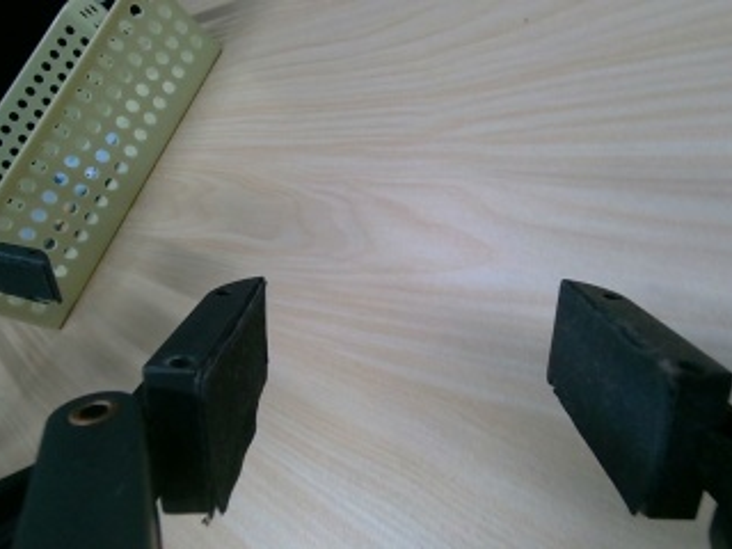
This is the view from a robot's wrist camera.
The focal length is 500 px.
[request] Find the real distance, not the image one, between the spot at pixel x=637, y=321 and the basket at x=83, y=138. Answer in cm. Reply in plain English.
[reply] The vector from the spot at pixel x=637, y=321 to the basket at x=83, y=138 has a length of 39.0 cm.
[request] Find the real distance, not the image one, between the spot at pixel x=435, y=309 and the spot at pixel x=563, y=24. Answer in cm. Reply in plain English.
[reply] The vector from the spot at pixel x=435, y=309 to the spot at pixel x=563, y=24 has a length of 13.0 cm.
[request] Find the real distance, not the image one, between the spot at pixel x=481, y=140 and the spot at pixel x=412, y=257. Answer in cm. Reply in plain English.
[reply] The vector from the spot at pixel x=481, y=140 to the spot at pixel x=412, y=257 has a length of 5.6 cm.
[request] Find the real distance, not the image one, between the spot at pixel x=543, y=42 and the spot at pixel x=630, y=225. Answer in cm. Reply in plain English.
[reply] The vector from the spot at pixel x=543, y=42 to the spot at pixel x=630, y=225 has a length of 9.7 cm.
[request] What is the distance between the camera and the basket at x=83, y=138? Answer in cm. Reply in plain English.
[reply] The basket at x=83, y=138 lies at roughly 35.8 cm from the camera.
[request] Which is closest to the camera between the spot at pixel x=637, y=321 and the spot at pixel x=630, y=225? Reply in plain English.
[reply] Weighing the spot at pixel x=637, y=321 against the spot at pixel x=630, y=225 for camera distance, the nearer is the spot at pixel x=637, y=321.
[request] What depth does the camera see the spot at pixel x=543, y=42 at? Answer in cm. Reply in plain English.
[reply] Seen from the camera, the spot at pixel x=543, y=42 lies at a depth of 20.6 cm.
